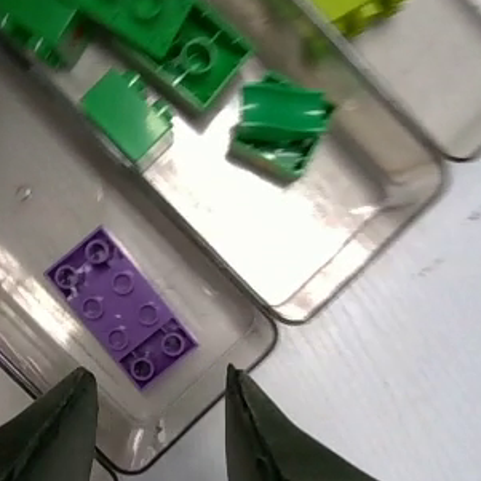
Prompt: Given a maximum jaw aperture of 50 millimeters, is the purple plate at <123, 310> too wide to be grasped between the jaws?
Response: no

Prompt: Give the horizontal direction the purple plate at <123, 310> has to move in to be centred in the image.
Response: right

